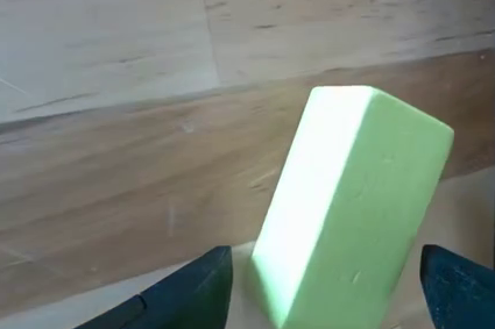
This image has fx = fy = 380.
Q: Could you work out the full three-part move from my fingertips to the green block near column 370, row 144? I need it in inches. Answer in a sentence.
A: The green block is 0.2 inches right, 1.5 inches up and 0.6 inches back.
